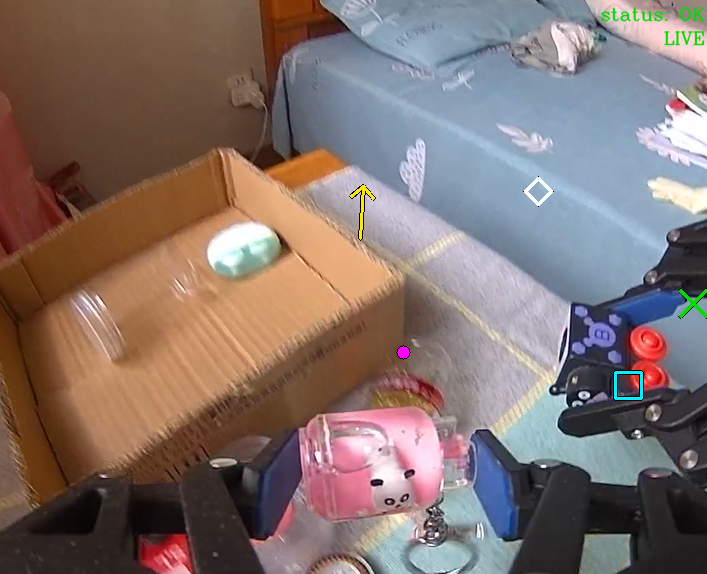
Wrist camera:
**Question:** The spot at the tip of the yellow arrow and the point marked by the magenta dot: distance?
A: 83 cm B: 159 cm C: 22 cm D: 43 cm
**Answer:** C

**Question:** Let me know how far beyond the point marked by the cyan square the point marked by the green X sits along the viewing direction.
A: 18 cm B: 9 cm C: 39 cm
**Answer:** C

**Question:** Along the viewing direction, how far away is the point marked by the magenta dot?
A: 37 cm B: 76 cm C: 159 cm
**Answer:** A

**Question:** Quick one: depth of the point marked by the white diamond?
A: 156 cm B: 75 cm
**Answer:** B

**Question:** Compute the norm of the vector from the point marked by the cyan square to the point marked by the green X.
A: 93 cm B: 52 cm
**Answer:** B

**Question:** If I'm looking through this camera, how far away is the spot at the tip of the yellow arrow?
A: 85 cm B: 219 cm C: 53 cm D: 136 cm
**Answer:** C

